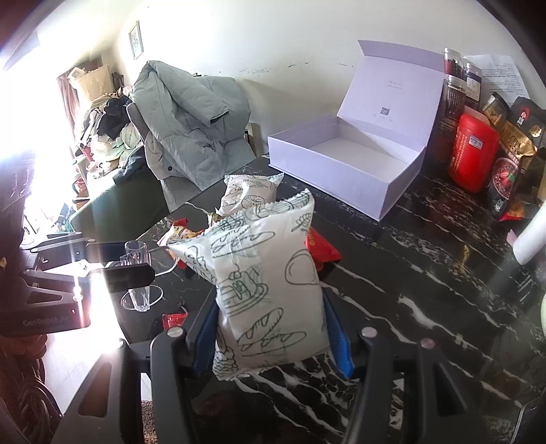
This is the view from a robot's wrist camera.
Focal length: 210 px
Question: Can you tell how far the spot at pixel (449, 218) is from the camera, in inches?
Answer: 9.6 in, roughly.

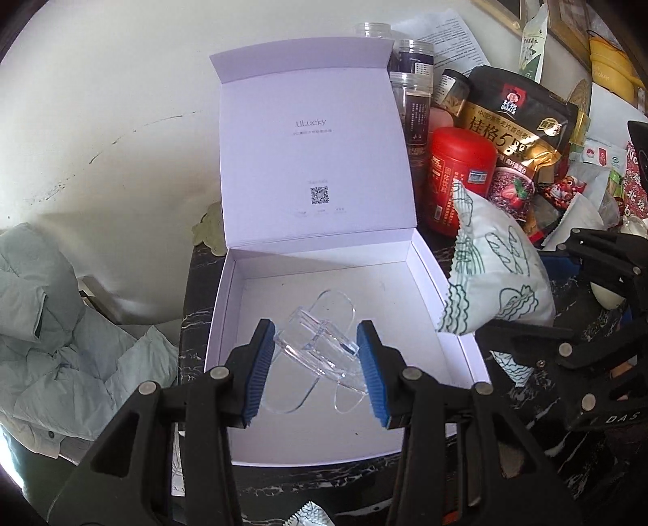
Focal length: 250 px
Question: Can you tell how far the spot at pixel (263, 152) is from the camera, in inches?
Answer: 10.4 in, roughly.

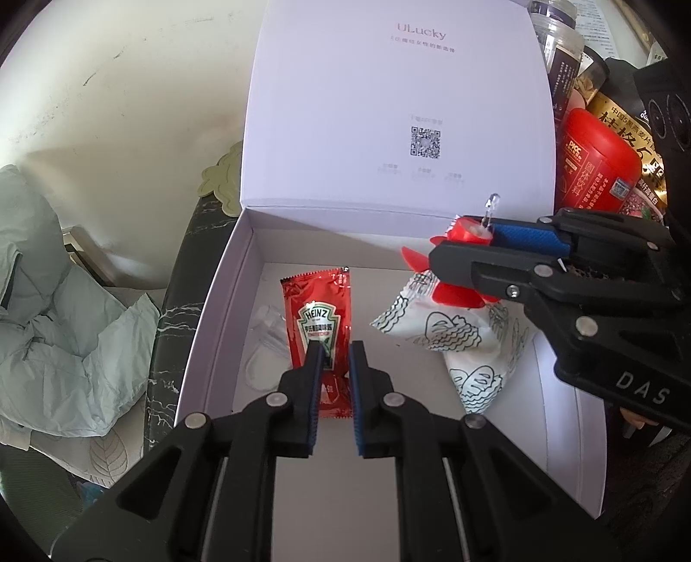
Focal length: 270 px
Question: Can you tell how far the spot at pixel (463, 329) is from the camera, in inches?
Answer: 4.5 in, roughly.

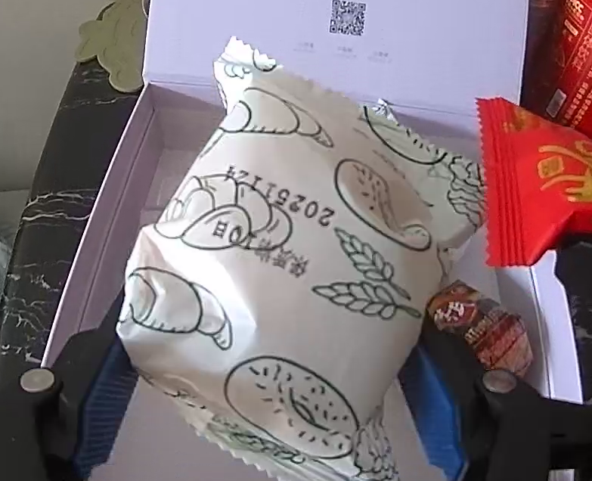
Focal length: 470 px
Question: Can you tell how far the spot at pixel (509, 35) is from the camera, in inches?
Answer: 9.3 in, roughly.

